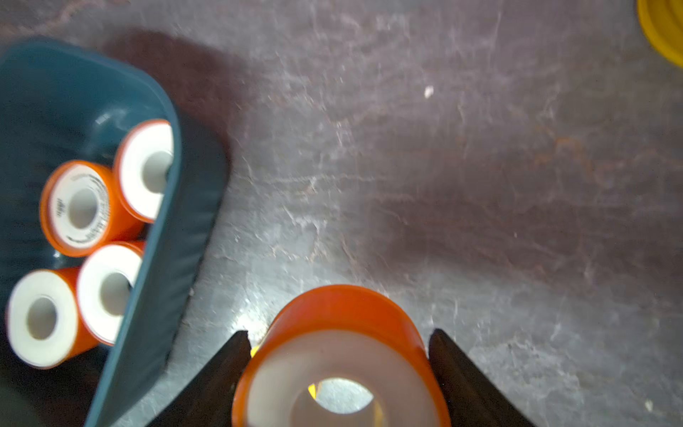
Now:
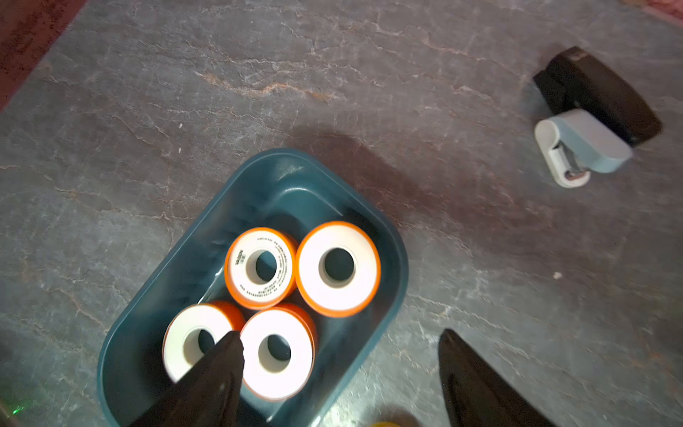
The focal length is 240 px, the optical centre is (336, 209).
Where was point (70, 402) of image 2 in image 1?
out of view
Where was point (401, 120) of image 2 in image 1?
out of view
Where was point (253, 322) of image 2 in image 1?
[85, 269]
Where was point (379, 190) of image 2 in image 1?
[207, 77]
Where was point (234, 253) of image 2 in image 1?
[52, 204]
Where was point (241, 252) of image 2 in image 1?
[59, 201]
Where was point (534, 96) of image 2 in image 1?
out of view
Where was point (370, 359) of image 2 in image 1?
[242, 268]
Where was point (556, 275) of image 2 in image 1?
[427, 92]
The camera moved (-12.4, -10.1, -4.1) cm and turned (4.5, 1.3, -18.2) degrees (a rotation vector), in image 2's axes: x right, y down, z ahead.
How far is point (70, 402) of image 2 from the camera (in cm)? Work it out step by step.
Match in image 1: out of view, so can't triangulate
Depth by eye ≈ 25.2 cm
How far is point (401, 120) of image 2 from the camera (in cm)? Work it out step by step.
Match in image 1: out of view, so can't triangulate
Depth by eye ≈ 26.3 cm
